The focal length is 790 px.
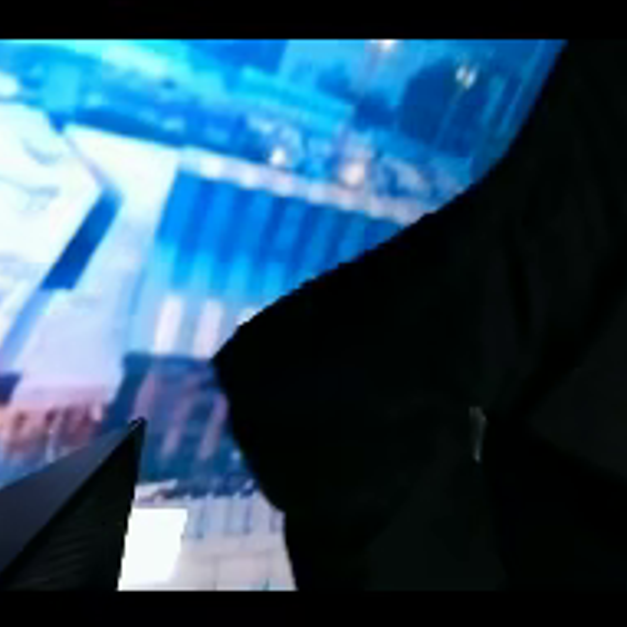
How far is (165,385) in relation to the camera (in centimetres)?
21.0

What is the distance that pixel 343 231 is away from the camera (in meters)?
0.21

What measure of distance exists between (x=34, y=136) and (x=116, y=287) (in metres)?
0.04

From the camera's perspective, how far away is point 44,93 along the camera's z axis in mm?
168

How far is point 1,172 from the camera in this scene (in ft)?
0.56

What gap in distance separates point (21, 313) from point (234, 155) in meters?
0.06

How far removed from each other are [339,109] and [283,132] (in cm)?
1.6

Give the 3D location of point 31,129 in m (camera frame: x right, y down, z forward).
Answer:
(-0.061, -0.040, 0.169)

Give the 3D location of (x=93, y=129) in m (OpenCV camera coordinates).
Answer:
(-0.049, -0.041, 0.175)

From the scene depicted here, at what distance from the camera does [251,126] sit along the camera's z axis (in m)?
0.19

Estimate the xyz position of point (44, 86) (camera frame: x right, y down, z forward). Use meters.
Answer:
(-0.057, -0.048, 0.167)

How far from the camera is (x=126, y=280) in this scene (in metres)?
0.19

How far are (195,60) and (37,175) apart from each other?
0.04 metres

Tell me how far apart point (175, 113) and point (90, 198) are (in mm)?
28

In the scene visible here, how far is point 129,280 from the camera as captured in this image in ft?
0.63

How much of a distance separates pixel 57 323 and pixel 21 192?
3.4cm

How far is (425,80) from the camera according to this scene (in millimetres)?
205

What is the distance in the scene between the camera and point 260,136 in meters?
0.19
